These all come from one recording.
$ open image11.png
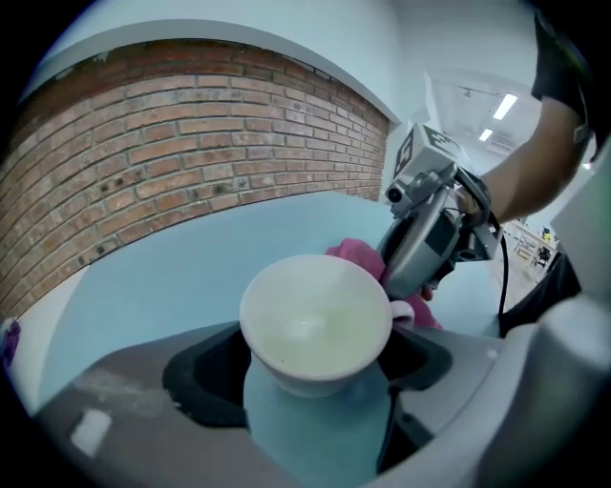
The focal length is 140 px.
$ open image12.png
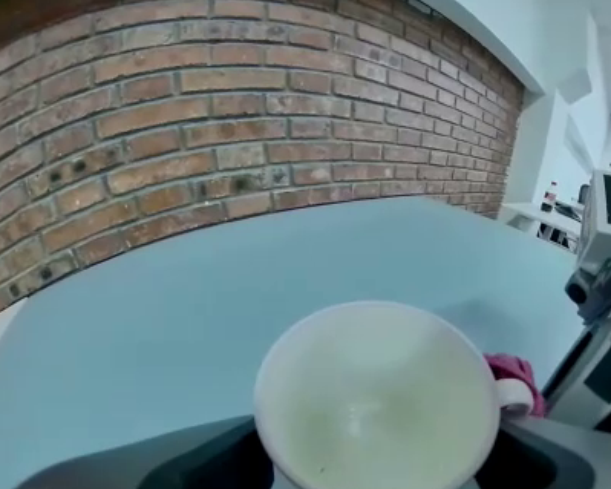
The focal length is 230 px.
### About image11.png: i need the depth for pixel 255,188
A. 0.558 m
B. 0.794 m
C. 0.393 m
A. 0.558 m

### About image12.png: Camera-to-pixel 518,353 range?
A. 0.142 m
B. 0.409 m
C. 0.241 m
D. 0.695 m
A. 0.142 m

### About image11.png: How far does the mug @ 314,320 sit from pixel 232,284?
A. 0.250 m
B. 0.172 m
B. 0.172 m

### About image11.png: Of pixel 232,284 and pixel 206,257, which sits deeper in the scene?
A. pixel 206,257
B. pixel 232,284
A. pixel 206,257

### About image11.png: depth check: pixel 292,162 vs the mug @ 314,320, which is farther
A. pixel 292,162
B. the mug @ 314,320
A. pixel 292,162

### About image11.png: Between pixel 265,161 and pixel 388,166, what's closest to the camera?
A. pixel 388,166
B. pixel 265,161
B. pixel 265,161

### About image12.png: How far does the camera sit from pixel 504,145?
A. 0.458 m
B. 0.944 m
B. 0.944 m

